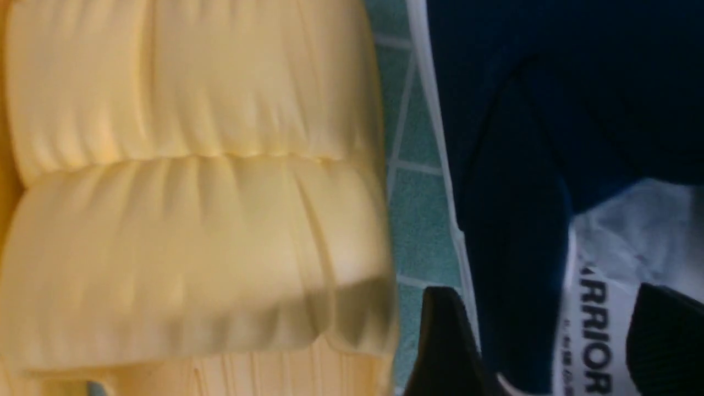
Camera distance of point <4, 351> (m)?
0.110 m.
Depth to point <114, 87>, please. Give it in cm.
11.7 cm.
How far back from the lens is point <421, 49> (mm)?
161 mm.
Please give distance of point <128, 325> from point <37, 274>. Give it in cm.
2.5 cm.
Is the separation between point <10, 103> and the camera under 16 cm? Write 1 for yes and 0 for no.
1
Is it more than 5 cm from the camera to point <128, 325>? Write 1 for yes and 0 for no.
1
